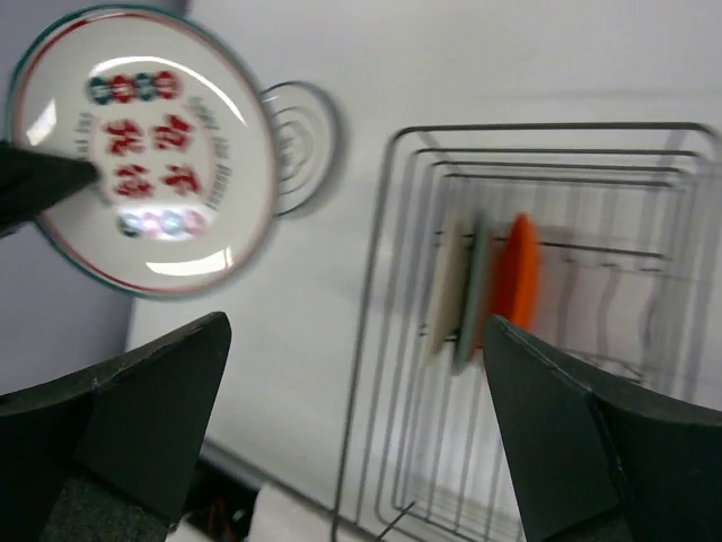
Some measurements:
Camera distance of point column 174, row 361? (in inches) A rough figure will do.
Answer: 4 in
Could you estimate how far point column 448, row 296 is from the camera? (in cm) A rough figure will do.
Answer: 33 cm
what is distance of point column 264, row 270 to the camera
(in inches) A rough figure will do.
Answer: 24 in
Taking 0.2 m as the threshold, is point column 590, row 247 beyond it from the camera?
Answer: yep
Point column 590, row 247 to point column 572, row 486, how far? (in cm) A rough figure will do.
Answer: 36 cm
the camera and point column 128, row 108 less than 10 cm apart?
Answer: nope
